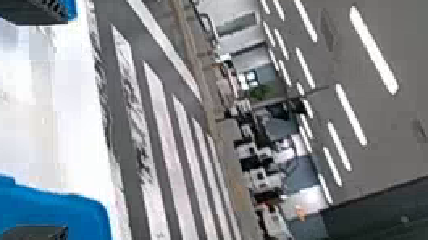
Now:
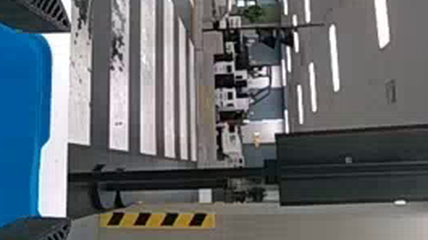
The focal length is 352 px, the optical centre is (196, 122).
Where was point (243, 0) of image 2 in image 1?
[246, 84]
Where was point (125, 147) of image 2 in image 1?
out of view
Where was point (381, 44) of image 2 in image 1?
[392, 91]
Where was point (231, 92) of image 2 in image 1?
[260, 172]
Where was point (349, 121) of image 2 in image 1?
[389, 171]
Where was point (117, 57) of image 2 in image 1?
[144, 170]
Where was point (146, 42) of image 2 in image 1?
[167, 149]
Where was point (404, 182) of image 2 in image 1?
out of view
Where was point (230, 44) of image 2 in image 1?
[245, 127]
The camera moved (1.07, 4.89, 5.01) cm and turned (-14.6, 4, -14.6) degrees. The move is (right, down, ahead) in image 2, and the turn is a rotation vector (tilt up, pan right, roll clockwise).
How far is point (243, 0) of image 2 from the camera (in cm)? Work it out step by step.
Same point in image 1: (246, 84)
Lens distortion: small
Corrected for the turn = (246, 84) rotated by (14.6, -4, 14.6) degrees = (244, 2)
Disparity in y = 2 - 0 = 2 px, too small to triangulate
Depth by eye ≈ 740.9 cm
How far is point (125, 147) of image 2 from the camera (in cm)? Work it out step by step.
Same point in image 1: out of view, so can't triangulate
Depth by eye ≈ 298.0 cm
